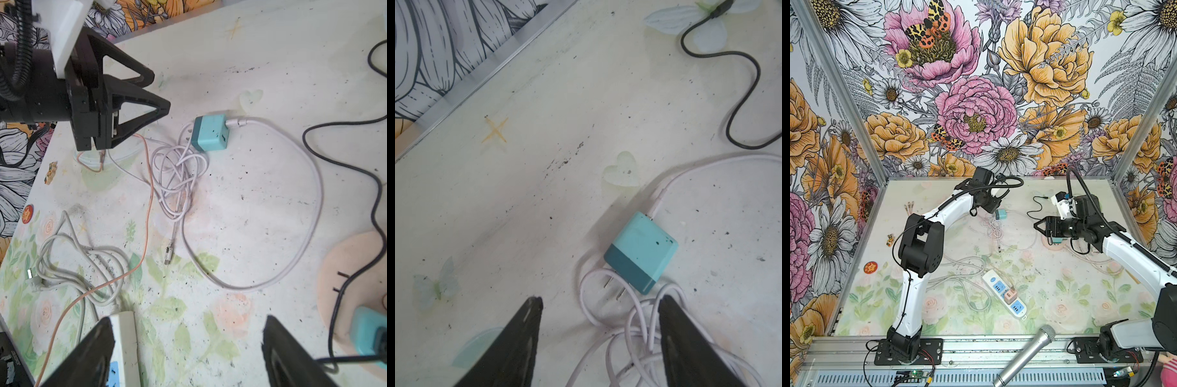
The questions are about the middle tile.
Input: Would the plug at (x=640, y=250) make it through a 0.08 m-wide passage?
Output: Yes
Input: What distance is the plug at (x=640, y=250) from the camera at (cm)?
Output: 16.2 cm
